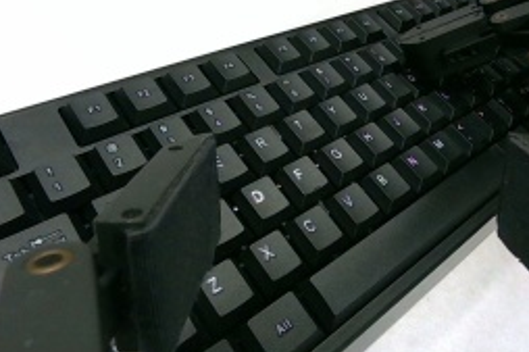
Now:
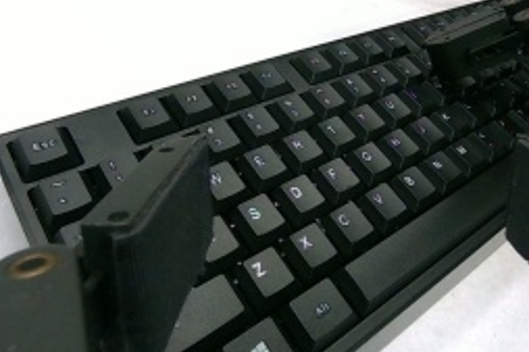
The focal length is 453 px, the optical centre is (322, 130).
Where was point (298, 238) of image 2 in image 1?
[259, 247]
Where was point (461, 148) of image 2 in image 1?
[438, 142]
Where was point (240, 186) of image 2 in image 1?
hidden
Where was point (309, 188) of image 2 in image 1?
[272, 191]
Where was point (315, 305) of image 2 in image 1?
[276, 322]
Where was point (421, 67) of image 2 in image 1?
[397, 54]
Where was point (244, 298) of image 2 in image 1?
[198, 318]
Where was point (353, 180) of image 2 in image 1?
[321, 180]
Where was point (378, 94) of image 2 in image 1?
[350, 85]
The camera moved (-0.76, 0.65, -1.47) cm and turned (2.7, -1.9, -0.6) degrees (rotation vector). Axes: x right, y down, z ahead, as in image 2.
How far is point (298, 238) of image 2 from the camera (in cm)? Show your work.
Same point in image 1: (259, 247)
Lens distortion: small
Corrected for the turn = (259, 247) rotated by (-2.7, 1.9, 0.6) degrees = (272, 269)
Parallax in y = 269 - 238 = 31 px
Pixels from centre = 269 - 130 = 139 px
Depth = (focal length · move down - pixels from centre · move ahead) / parallax = (453 · 0.65 - 139 · (-1.47)) / 31 = (294.45 - (-204.33)) / 31 = 498.78 / 31 = 16.1 cm
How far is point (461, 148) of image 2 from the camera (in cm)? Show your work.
Same point in image 1: (438, 142)
Lens distortion: small
Corrected for the turn = (438, 142) rotated by (-2.7, 1.9, 0.6) degrees = (454, 165)
Parallax in y = 165 - 148 = 17 px
Pixels from centre = 165 - 130 = 35 px
Depth = (focal length · move down - pixels from centre · move ahead) / parallax = (453 · 0.65 - 35 · (-1.47)) / 17 = (294.45 - (-51.45)) / 17 = 345.9 / 17 = 20.3 cm
